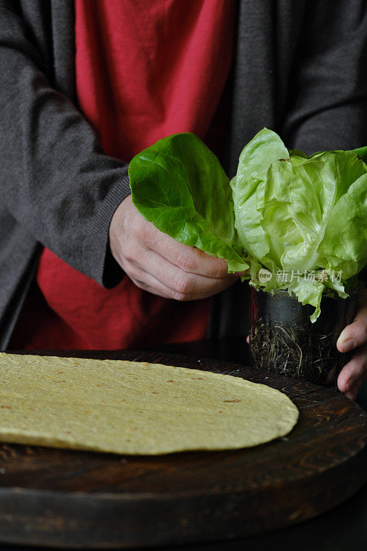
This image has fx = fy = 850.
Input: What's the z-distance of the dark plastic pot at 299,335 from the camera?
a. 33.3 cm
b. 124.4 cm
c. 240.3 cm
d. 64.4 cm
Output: d. 64.4 cm
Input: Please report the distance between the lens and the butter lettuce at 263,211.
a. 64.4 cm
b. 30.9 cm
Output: a. 64.4 cm
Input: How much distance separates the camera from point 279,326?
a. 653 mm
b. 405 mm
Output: a. 653 mm
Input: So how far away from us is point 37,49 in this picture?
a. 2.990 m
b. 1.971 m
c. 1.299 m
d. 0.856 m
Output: d. 0.856 m
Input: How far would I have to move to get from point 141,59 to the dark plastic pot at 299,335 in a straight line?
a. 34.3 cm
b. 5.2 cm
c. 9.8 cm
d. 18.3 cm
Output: a. 34.3 cm
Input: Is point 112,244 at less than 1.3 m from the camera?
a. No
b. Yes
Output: b. Yes
